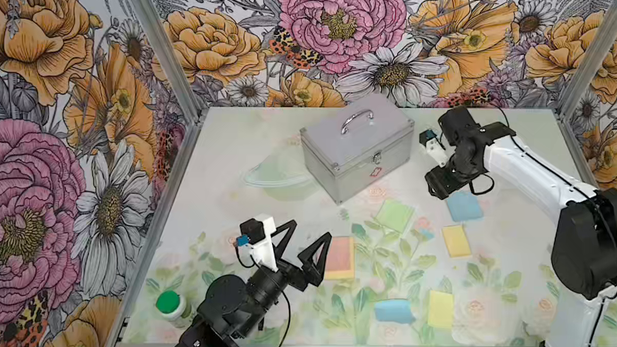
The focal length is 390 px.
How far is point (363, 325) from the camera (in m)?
0.84
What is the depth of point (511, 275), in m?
0.91
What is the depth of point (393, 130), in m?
0.99
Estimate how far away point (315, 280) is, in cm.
65.5
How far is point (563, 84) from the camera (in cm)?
121.2
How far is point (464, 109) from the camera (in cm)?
77.6
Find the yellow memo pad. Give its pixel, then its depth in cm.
(441, 312), 85.1 cm
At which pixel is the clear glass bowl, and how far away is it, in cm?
(287, 175), 108.0 cm
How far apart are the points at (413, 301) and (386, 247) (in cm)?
14.0
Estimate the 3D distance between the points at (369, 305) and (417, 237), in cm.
20.6
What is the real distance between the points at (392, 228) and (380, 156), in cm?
18.4
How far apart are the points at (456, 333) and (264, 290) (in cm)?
43.3
